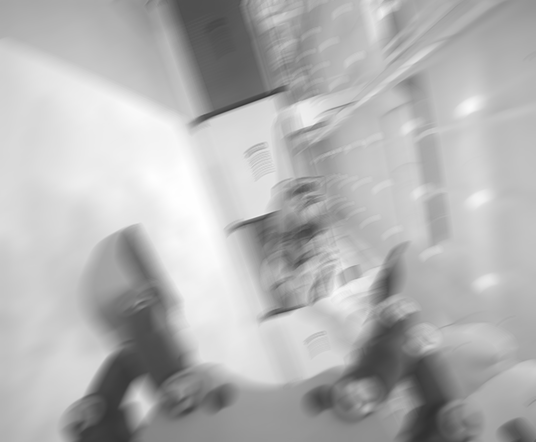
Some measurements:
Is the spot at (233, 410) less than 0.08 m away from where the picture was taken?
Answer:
yep
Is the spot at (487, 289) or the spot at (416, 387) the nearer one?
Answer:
the spot at (416, 387)
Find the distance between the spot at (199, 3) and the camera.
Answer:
2.74 m
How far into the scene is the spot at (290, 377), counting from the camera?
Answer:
3.74 m
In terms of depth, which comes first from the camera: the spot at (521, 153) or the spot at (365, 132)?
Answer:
the spot at (521, 153)
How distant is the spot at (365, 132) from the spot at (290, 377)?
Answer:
5.94 m
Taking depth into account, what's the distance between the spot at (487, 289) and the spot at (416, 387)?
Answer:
5.42 m
